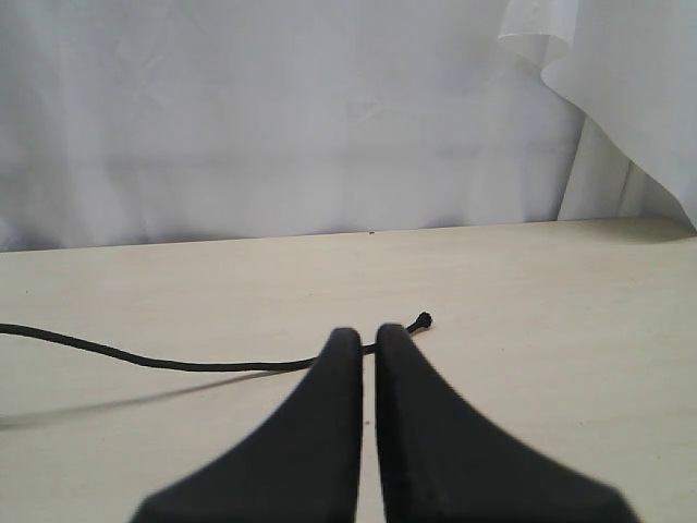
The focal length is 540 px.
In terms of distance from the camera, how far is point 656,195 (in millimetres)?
807

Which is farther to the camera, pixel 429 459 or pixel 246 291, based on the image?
pixel 246 291

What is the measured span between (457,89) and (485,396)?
1.347 feet

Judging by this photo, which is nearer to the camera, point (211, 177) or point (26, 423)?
point (26, 423)

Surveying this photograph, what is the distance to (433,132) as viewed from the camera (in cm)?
71.7

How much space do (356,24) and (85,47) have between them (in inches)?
12.39

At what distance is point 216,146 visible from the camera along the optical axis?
689 mm

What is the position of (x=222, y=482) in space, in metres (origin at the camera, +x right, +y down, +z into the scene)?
(-0.014, 0.026, 0.059)

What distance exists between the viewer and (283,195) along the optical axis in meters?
0.72

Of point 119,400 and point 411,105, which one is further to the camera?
point 411,105

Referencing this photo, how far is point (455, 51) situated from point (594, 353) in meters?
0.40

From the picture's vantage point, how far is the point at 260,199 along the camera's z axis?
72.4 cm

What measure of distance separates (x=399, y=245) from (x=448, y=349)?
237 millimetres

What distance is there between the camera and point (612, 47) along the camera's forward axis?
2.149 ft

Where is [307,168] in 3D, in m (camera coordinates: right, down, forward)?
(-0.053, -0.096, 0.714)

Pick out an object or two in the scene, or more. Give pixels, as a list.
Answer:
- cord [164, 363]

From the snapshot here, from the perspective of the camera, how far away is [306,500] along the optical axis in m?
0.05

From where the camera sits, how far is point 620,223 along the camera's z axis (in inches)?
31.12
